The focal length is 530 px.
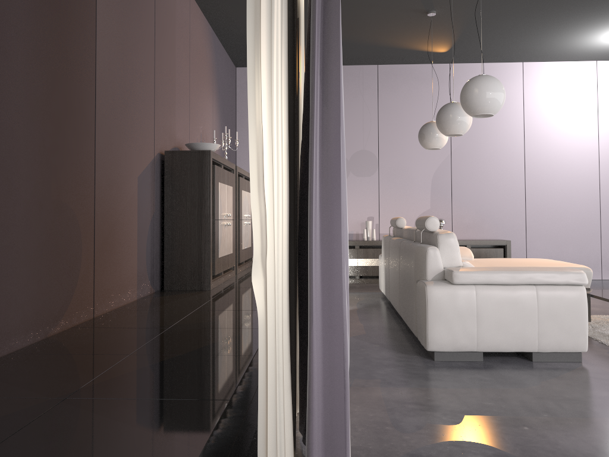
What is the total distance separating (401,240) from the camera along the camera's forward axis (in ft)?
13.9

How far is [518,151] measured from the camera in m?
7.26

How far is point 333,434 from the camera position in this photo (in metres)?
1.60

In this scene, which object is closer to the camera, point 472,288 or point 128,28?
point 472,288

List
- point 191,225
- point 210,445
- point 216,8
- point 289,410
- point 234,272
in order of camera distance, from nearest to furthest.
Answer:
point 210,445 → point 289,410 → point 191,225 → point 234,272 → point 216,8

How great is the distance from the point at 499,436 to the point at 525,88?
20.5 feet

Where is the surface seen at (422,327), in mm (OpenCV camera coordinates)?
(710, 752, 3167)

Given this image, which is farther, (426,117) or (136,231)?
(426,117)

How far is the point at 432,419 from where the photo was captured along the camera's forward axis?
7.22 ft

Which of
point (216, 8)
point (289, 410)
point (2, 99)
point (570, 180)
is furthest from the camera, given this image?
point (570, 180)

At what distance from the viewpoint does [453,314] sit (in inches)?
121

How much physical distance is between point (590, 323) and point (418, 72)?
4302 millimetres

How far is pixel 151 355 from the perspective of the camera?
82.2 inches

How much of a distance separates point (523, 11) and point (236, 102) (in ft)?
12.6

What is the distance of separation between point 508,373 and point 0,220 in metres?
2.57

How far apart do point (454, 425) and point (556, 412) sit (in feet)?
1.62

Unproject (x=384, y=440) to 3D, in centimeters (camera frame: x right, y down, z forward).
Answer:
(30, 90, 199)

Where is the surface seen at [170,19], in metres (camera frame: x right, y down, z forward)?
(-1.11, -1.52, 4.39)

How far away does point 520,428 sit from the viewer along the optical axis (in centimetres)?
210

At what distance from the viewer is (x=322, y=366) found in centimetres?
161

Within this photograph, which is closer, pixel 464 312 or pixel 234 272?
pixel 464 312

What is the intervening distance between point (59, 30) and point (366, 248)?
504 cm

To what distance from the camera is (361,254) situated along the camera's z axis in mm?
6887
